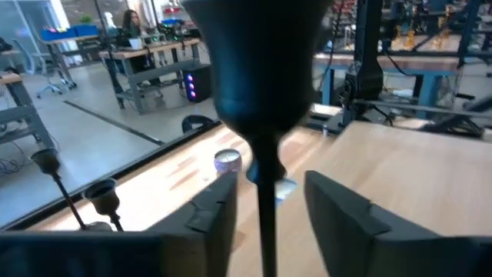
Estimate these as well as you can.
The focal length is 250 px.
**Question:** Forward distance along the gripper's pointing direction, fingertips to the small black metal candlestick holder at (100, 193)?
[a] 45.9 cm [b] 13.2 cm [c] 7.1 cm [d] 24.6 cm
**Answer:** [b] 13.2 cm

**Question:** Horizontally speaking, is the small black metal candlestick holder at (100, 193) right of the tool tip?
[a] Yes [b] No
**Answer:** [b] No

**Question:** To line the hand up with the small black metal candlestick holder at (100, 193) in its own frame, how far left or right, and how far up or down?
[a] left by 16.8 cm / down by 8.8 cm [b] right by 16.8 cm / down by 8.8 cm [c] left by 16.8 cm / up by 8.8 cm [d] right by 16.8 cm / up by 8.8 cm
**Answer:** [a] left by 16.8 cm / down by 8.8 cm

